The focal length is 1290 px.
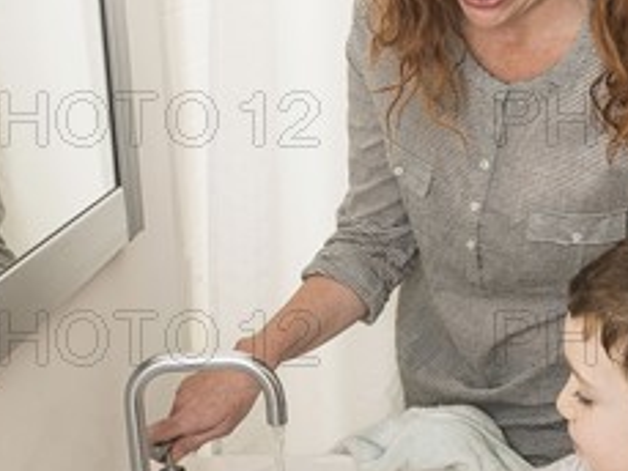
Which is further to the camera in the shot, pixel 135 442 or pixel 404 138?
pixel 404 138

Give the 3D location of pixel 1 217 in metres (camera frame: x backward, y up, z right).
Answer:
(-0.92, 0.01, -0.23)

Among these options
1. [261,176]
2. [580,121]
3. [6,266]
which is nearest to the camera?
[6,266]

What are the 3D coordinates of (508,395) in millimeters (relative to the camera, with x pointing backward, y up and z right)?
(-1246, -152, 183)

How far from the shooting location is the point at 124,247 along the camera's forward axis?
1.29 meters

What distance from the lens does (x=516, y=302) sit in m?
1.21

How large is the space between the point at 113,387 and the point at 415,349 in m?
0.31

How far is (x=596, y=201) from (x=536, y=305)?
0.42 feet

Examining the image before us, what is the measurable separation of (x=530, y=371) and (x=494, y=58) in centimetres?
29

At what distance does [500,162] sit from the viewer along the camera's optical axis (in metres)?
1.16

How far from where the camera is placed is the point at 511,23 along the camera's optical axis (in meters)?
1.14

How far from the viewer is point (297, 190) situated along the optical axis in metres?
1.55

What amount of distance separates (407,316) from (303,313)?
181mm

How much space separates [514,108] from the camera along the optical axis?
1.14 metres

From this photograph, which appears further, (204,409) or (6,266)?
(204,409)

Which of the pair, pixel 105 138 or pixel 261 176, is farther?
pixel 261 176

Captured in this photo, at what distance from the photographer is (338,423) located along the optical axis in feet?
5.26

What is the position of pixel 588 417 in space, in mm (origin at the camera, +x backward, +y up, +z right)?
(-923, -127, 190)

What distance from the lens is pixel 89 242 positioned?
3.70ft

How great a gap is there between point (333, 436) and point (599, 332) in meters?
0.74

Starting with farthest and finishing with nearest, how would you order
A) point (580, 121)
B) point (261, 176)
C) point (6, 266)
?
point (261, 176), point (580, 121), point (6, 266)

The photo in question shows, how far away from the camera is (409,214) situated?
123cm

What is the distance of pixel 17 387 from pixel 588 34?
0.56m
